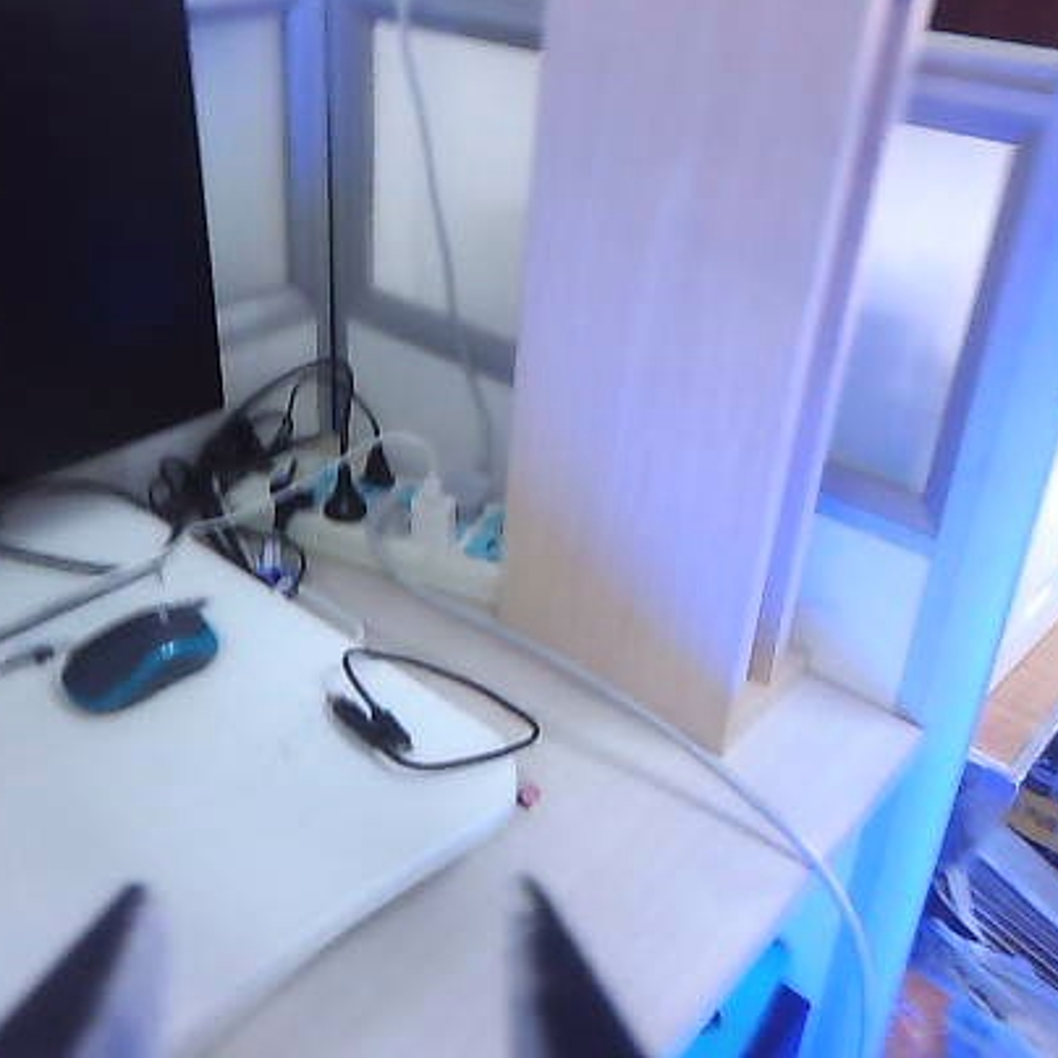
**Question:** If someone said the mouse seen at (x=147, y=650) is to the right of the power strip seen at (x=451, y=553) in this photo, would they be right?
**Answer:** no

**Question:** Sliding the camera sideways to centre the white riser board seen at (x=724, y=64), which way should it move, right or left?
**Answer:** right

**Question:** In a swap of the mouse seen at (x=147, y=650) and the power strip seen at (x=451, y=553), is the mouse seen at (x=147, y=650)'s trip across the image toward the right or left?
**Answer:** right

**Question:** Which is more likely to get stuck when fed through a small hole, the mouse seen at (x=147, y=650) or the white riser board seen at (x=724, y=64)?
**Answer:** the white riser board

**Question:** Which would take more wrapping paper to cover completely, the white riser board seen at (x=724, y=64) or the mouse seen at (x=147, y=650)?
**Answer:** the white riser board

